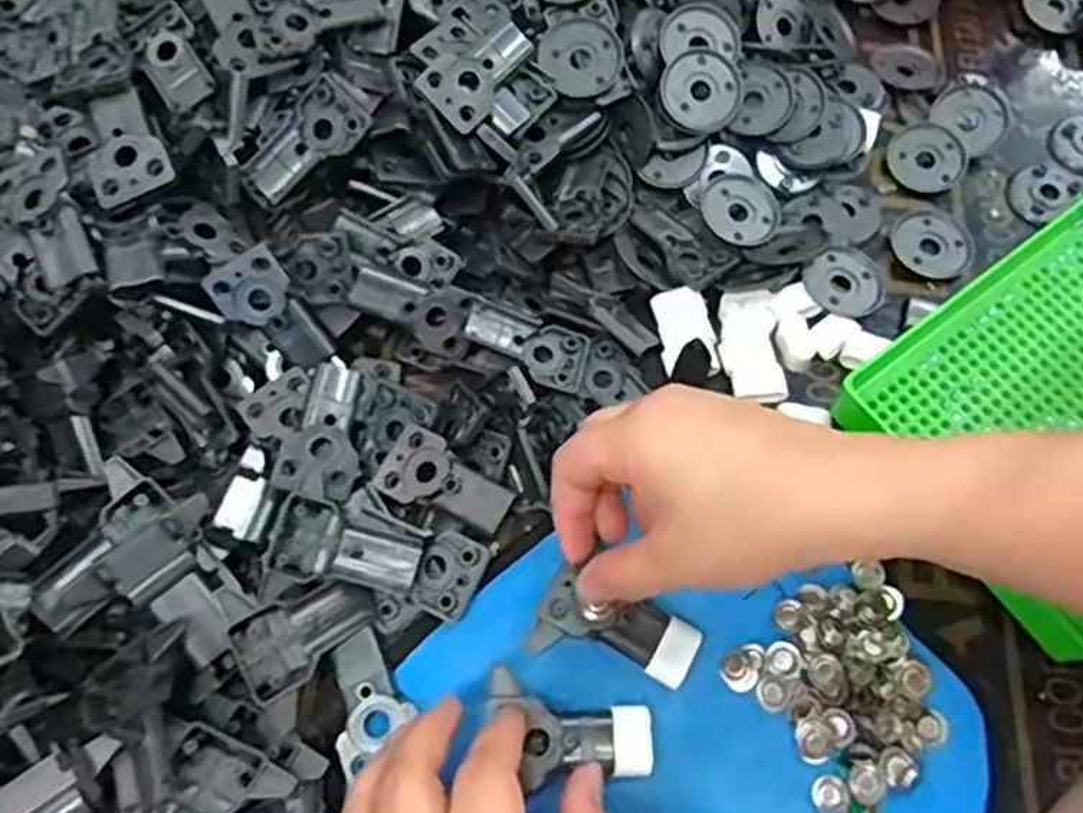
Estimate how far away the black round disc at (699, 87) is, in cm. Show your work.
Edge pixels: (700, 48), (699, 135)
Actual span ≈ 4.6 cm
Span in pixels = √((700 - 699)² + (135 - 48)²) = 87 px
Focal length ≈ 880 px
Distance = focal length × actual span / span in pixels = 880 × 4.6 / 87 = 46.5 cm
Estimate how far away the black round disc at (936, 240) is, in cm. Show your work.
Edge pixels: (888, 244), (973, 244)
Actual span ≈ 4.5 cm
Span in pixels = 973 - 888 = 85 px
Distance = focal length × actual span / span in pixels = 880 × 4.5 / 85 = 46.6 cm
